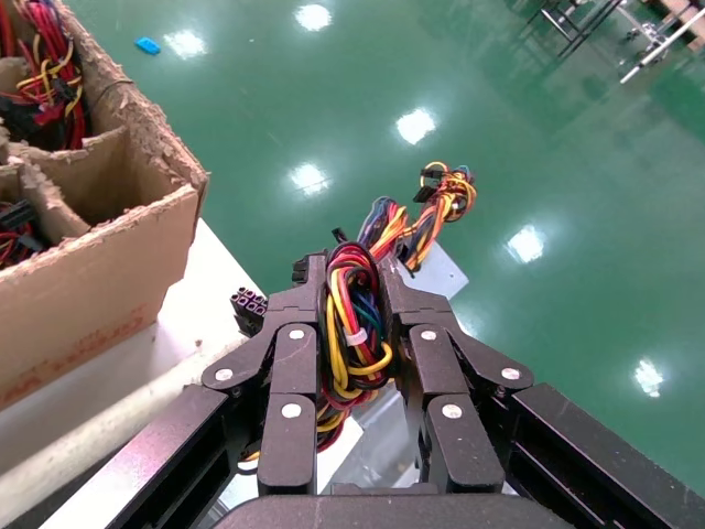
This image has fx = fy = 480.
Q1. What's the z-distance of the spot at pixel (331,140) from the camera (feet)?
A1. 6.3 feet

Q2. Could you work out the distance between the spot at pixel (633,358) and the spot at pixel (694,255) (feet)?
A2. 3.7 feet

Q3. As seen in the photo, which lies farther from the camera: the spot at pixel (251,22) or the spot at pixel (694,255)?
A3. The spot at pixel (694,255)

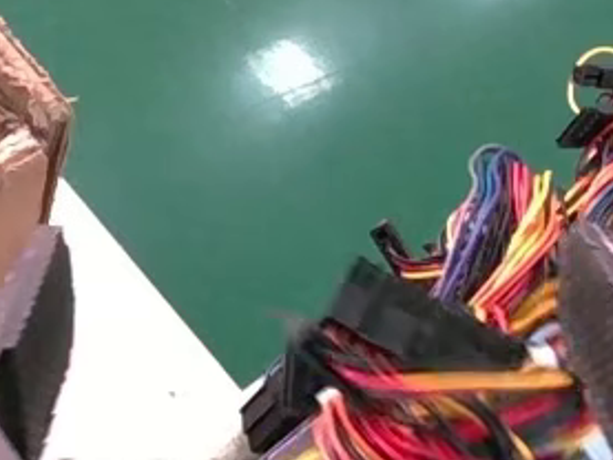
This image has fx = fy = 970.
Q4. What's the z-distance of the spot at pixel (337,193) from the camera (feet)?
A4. 5.3 feet

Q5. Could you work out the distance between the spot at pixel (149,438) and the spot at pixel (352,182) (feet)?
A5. 3.7 feet

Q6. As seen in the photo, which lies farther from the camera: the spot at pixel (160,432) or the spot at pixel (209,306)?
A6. The spot at pixel (209,306)

